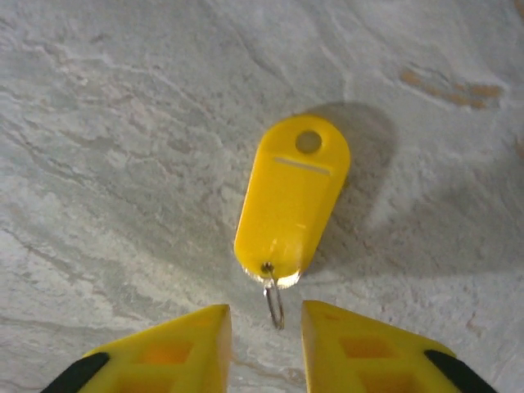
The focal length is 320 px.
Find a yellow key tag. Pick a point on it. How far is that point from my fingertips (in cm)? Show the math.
Where the fingertips would meet: pixel (266, 318), depth ≈ 9.3 cm
Yellow key tag: pixel (292, 201), depth ≈ 8.0 cm
Forward = object depth − fingertip depth = 8.0 − 9.3 = -1.3 cm
Right of the fingertips ≈ 0.6 cm
Down from the fingertips ≈ -3.4 cm
Distance = √(forward² + right² + down²) = √((-1.3)² + 0.6² + (-3.4)²) = 3.7 cm
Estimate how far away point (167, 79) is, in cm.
6.8
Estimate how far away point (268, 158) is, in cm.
7.5
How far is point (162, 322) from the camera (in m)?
0.11
